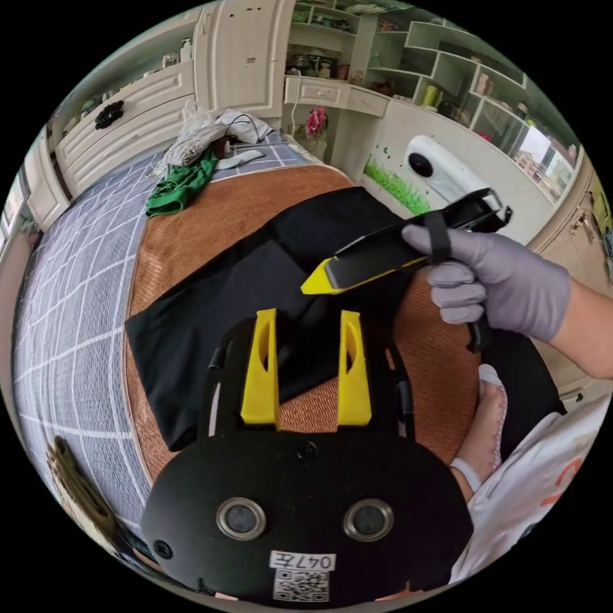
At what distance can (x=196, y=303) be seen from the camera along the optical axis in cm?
31.3

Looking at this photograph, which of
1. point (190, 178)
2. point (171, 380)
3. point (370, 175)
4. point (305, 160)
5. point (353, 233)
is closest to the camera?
point (171, 380)

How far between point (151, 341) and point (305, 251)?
37.0cm

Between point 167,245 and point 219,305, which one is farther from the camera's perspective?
point 167,245

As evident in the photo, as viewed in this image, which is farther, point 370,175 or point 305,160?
point 370,175

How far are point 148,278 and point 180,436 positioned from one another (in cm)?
36.5

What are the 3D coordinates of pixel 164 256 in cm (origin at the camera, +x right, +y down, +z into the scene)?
(-36.7, -13.2, 37.4)

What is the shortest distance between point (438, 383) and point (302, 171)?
822 mm

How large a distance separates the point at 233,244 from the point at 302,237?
15.6 cm

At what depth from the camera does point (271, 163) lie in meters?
0.649

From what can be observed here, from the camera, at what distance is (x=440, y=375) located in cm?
28.8

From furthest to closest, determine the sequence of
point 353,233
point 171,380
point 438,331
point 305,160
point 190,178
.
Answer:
point 305,160 → point 190,178 → point 353,233 → point 438,331 → point 171,380

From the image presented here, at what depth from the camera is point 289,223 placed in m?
0.415

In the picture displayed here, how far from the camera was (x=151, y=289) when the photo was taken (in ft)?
1.084

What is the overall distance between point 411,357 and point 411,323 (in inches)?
2.73

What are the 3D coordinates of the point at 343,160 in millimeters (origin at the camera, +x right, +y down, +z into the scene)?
(443, -1783, 1774)

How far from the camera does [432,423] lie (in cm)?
24.5

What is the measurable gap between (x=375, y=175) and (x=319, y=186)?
1505 mm

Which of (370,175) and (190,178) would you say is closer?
(190,178)

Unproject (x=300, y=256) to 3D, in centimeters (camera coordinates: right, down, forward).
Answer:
(-1.2, -10.7, 38.0)

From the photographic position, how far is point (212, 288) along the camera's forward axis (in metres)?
0.330

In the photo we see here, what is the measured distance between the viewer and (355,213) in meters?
0.451

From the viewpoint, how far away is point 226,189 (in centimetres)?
52.1
